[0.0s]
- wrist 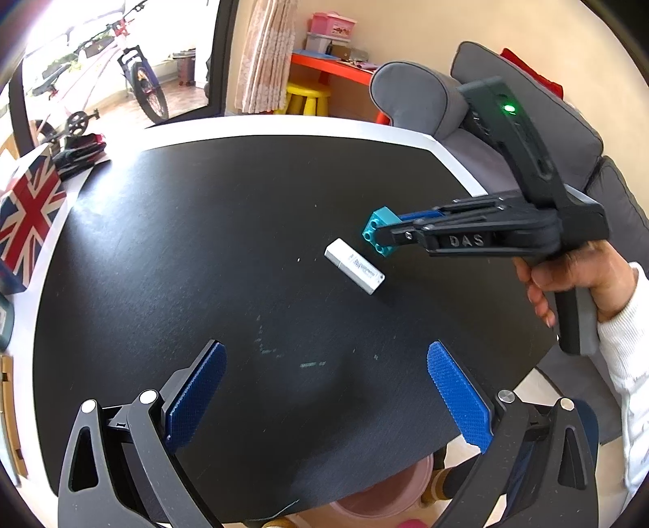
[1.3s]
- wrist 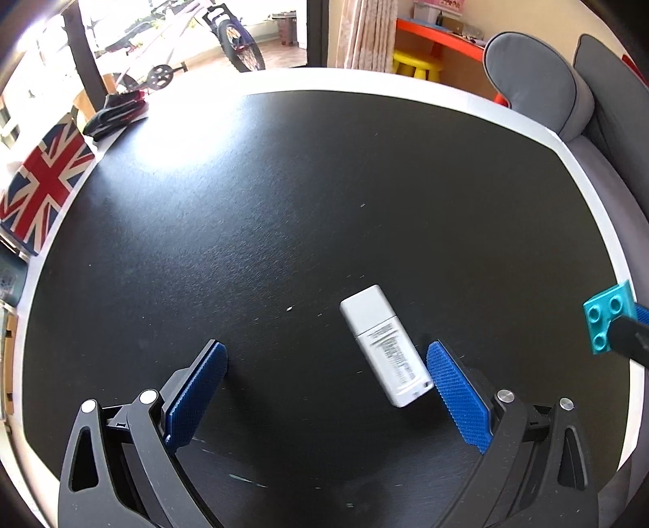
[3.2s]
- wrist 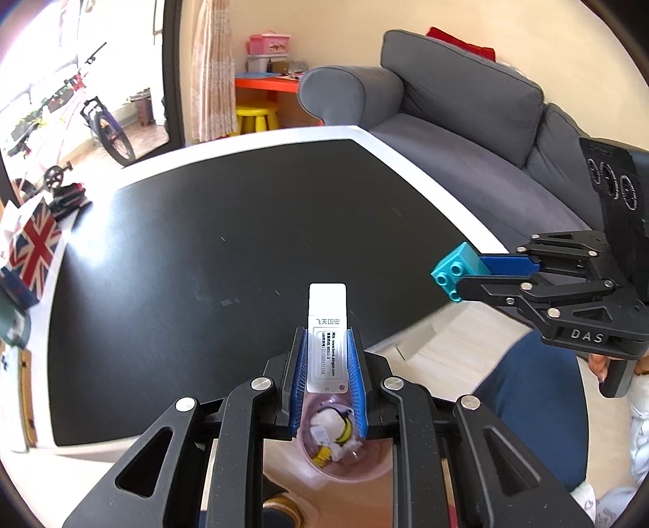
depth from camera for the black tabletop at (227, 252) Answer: ~279 mm.
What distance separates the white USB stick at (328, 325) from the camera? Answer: ~123 mm.
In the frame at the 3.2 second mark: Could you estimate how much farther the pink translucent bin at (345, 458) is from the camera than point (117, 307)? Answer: ~270 mm.
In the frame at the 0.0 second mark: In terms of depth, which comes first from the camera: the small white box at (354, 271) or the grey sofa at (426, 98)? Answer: The small white box.
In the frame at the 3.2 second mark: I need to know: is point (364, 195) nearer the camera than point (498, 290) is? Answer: No.
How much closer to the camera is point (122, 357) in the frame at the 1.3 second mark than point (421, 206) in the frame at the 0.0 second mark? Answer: 212 mm.
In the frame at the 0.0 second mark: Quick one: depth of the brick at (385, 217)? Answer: ~212 mm.
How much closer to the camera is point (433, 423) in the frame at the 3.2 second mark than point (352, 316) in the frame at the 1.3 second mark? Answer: 49 mm.
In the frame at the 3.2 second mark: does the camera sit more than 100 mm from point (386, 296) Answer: Yes.
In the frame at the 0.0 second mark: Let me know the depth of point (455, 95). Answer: ~510 mm.
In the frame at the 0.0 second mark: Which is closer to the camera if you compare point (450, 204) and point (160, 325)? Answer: Point (160, 325).
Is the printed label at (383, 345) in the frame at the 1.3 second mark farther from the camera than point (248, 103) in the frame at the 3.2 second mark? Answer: No.
